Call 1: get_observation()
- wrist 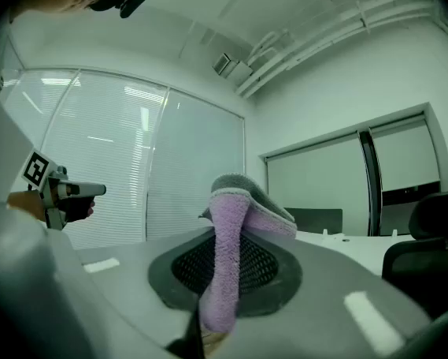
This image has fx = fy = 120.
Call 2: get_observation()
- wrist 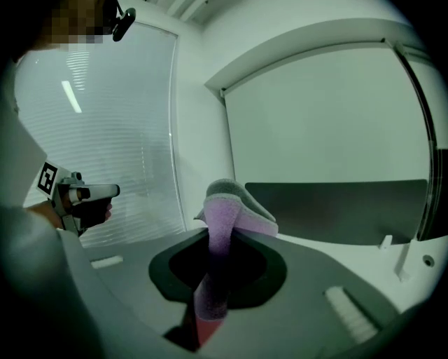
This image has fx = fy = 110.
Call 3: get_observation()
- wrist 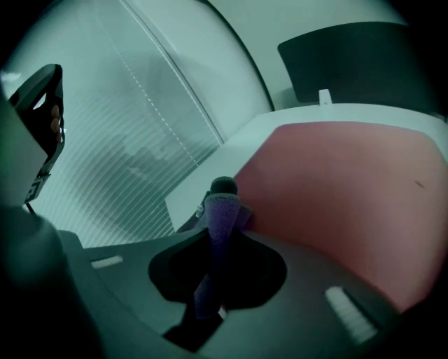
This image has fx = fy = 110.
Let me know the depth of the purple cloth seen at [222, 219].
0.3 ft.

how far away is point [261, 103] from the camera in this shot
1.6 ft.

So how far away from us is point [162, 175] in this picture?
1.1 ft.

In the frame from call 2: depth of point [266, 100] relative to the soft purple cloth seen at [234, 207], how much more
1.5 ft.

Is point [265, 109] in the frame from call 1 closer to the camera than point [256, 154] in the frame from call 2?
Nope.

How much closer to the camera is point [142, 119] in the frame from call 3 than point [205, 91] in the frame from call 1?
3.8 ft.

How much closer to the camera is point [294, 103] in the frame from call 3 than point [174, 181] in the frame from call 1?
2.5 ft.

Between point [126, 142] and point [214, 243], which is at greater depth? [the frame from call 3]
Point [126, 142].

